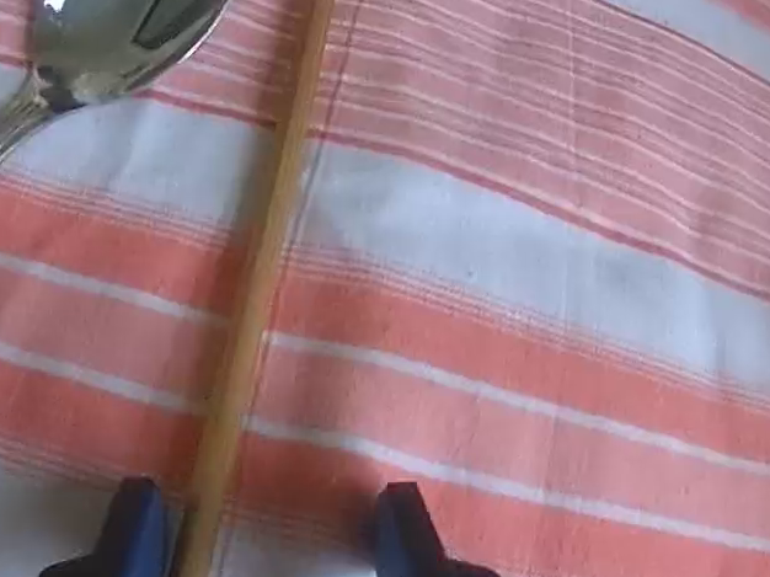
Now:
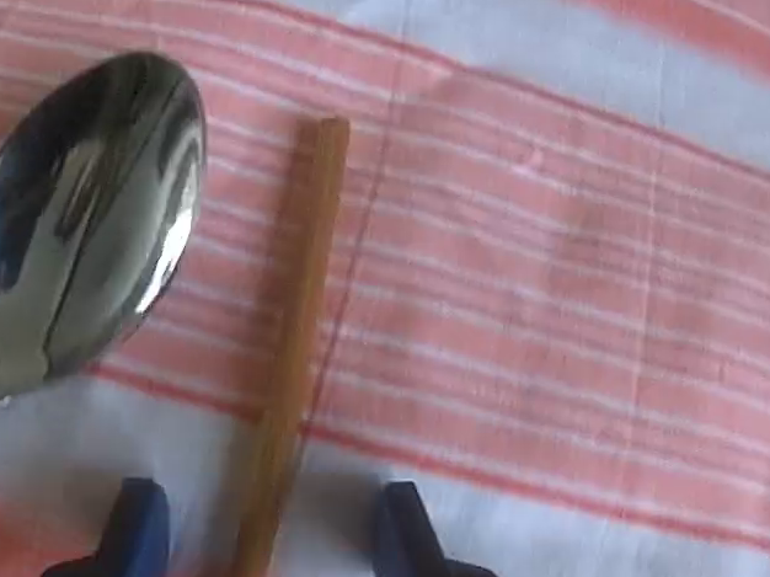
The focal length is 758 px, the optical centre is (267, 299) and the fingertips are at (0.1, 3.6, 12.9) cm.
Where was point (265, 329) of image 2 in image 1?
[279, 74]
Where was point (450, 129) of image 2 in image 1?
out of view
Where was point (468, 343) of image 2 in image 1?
[441, 91]
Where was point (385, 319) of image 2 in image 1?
[376, 72]
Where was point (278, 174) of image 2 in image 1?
out of view
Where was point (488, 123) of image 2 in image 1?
out of view
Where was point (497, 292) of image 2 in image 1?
[459, 63]
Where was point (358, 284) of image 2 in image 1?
[354, 49]
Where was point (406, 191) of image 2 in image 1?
out of view
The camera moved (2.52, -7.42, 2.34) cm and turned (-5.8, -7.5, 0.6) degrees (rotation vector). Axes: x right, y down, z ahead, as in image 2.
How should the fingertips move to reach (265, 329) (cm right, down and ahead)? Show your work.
Same point in image 1: (279, 74)
Lens distortion: small
With the camera's turn undone = (279, 74) rotated by (5.8, 7.5, -0.6) degrees = (378, -16)
Disparity in y = -16 - 329 = -345 px
Pixels from centre = -16 - 299 = -315 px
Depth = (focal length * move down - pixels from centre * move ahead) / disparity = (758 * (-7.42) - (-315) * 2.34) / (-345) = (-5624.36 - (-737.1)) / (-345) = -4887.26 / (-345) = 14.2 cm
Right of the camera = (x - centre x) * depth / focal length = (265 - 267) * 14.2 / 758 = 0.0 cm
Down from the camera = (y - centre y) * depth / focal length = (329 - 299) * 14.2 / 758 = 0.6 cm
From the fingertips = (right, down, depth) - fingertips = (0.0, 0.6, 14.2) - (0.1, 3.6, 12.9) = (-0.1, -3.0, 1.3) cm
Between the fingers? no
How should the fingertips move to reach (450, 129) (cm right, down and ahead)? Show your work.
Same point in image 1: out of view, so can't triangulate
Estimated depth ≈ 14.8 cm
Right of the camera ≈ 3.7 cm
Down from the camera ≈ -3.4 cm
From the fingertips = (right, down, depth) - fingertips = (3.7, -3.4, 14.8) - (0.1, 3.6, 12.9) = (3.6, -7.0, 1.9) cm
Between the fingers? no
